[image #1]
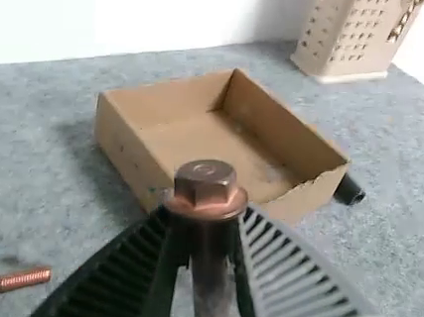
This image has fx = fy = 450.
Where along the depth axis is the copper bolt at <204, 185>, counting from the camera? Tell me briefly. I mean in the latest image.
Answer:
About 11.2 cm.
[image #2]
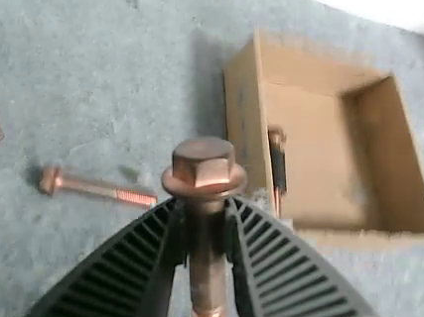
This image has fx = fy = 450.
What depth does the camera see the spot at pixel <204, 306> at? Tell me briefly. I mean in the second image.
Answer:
The depth is 12.9 cm.
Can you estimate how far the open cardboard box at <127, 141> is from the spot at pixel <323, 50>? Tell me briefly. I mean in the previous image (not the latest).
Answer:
About 31.6 cm.
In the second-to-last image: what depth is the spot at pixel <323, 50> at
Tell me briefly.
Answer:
The depth is 55.1 cm.
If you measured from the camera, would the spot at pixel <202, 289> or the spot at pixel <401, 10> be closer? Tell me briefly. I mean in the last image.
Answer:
I'd say the spot at pixel <202, 289>.
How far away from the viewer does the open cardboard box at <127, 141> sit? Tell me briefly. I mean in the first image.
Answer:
Estimated at 34.1 cm.
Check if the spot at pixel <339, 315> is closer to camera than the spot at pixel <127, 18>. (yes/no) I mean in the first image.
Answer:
yes
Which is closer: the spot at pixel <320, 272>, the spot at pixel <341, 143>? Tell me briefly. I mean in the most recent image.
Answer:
That would be the spot at pixel <320, 272>.
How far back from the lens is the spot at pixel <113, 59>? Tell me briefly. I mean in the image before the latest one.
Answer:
It's about 49.6 cm away.
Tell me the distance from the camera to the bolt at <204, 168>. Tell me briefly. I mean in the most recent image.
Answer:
11.1 cm from the camera.
